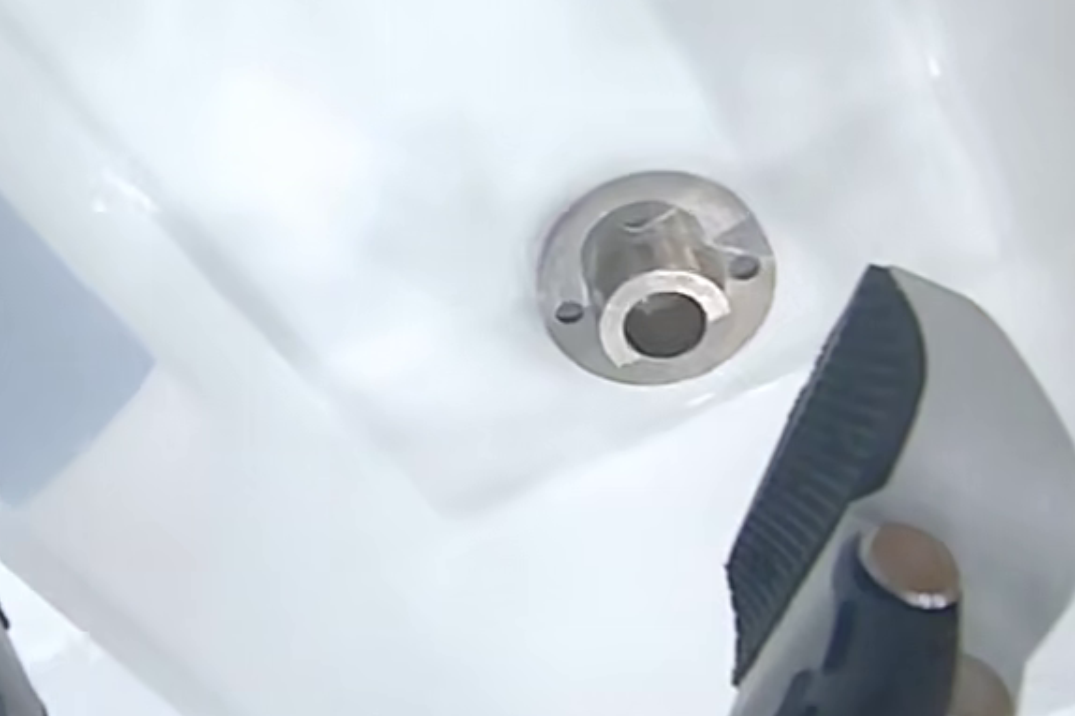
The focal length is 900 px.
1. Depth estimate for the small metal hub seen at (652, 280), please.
20.8 centimetres
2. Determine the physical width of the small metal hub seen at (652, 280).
5.6 centimetres
